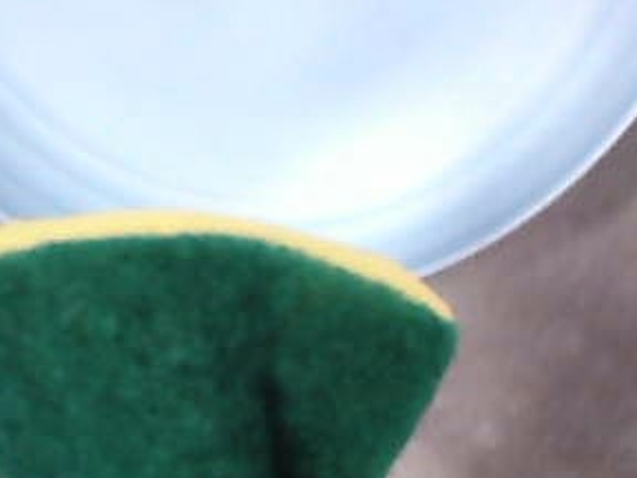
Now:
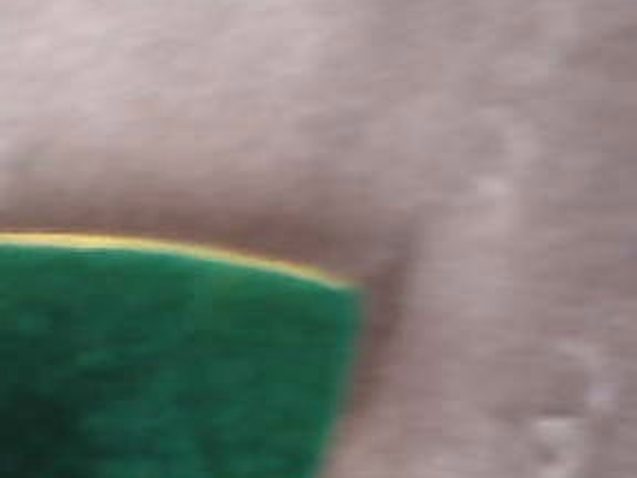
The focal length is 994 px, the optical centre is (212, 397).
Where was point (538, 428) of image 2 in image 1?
out of view
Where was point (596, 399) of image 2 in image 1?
out of view
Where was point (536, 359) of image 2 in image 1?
out of view
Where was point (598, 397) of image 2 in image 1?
out of view
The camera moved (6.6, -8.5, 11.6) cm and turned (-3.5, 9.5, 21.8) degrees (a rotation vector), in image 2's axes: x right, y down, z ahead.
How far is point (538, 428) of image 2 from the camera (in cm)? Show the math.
In image 1: out of view, so can't triangulate
Estimated depth ≈ 16.0 cm
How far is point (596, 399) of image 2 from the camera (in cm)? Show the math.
In image 1: out of view, so can't triangulate
Estimated depth ≈ 16.0 cm
